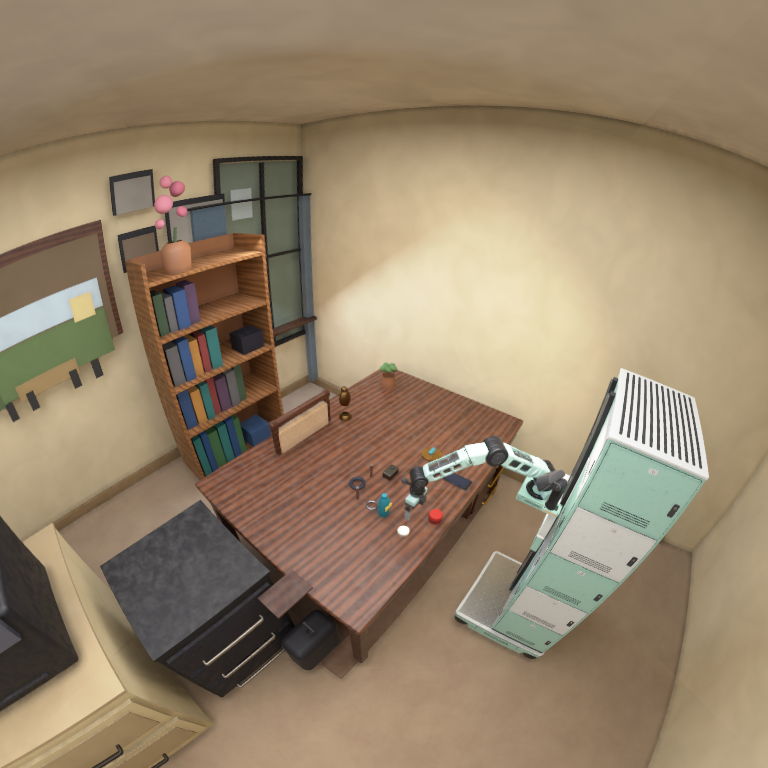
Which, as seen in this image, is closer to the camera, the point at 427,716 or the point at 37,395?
the point at 427,716

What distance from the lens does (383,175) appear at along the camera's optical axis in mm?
2659

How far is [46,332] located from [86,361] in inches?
16.20

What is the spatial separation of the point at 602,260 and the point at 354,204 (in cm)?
212.6

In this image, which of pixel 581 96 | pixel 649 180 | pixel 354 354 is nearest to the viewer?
pixel 581 96

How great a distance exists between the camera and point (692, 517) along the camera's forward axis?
2070 millimetres

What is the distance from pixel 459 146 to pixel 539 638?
3.213 metres

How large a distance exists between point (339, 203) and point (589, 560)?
10.781 ft

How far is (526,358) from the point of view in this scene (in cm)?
260.3

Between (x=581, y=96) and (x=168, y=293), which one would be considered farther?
(x=168, y=293)

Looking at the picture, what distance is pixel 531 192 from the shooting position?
2.046 meters

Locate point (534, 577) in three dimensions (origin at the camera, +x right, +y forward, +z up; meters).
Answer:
(0.676, 1.362, -0.869)

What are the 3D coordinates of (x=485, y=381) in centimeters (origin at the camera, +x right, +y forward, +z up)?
(84.5, 292.0, 2.1)

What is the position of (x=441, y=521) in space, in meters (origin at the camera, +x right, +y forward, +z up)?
(0.301, 1.778, -0.720)

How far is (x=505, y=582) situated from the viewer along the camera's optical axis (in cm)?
203.9

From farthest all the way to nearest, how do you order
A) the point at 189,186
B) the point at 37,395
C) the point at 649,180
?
the point at 189,186, the point at 37,395, the point at 649,180

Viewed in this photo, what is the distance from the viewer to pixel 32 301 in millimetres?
1574

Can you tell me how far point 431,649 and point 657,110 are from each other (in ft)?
10.797

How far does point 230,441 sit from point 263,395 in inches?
20.62

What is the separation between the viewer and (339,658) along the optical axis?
5.621 feet

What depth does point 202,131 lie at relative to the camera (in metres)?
2.184

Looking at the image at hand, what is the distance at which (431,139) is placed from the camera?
227.4 centimetres

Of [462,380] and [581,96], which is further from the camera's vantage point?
[462,380]
